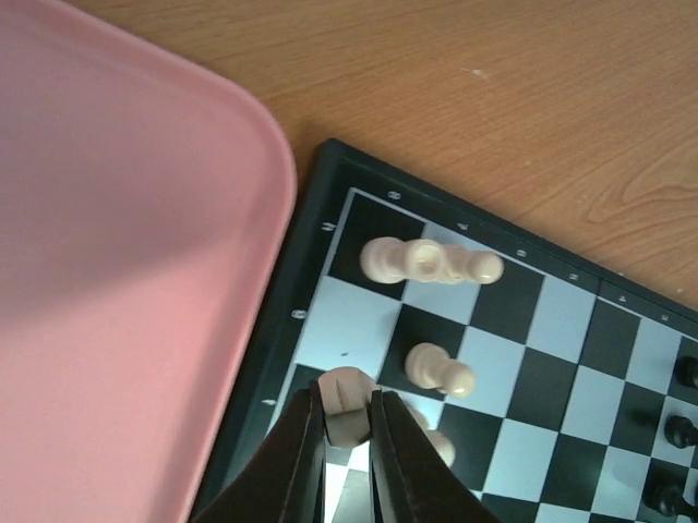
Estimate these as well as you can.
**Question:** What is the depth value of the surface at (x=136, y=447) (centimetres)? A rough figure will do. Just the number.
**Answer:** 14

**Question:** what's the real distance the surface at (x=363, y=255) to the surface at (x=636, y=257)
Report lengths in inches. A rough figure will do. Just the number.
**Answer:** 7

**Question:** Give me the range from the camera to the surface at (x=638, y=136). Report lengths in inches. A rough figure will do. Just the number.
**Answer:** 9

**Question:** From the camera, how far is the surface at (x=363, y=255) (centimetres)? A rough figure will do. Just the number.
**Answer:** 15

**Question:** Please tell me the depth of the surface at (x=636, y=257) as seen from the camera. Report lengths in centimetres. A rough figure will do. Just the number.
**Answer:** 23

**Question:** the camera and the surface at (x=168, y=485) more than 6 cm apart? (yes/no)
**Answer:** Yes.

